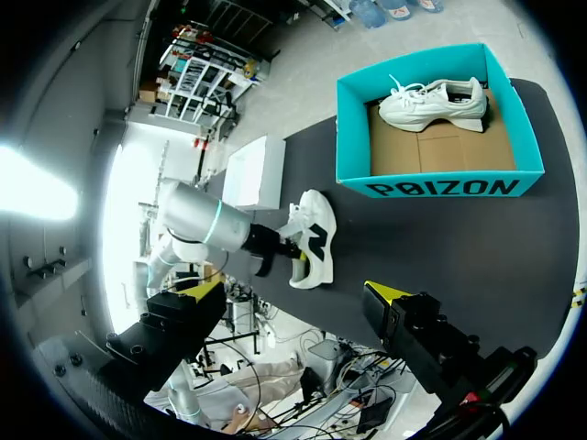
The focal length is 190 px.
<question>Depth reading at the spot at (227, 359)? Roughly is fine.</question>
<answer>~2.7 m.</answer>
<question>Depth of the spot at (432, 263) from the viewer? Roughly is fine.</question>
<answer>~0.3 m.</answer>
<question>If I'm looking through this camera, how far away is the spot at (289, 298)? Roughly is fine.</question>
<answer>~0.7 m.</answer>
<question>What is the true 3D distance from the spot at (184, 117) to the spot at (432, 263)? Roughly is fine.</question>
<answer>~5.5 m.</answer>
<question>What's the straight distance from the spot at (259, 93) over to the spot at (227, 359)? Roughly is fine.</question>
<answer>~4.8 m.</answer>
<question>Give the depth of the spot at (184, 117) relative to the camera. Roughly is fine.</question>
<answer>~4.0 m.</answer>
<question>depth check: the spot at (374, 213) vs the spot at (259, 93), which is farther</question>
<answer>The spot at (259, 93).</answer>
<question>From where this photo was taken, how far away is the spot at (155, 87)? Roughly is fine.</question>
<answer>~2.8 m.</answer>
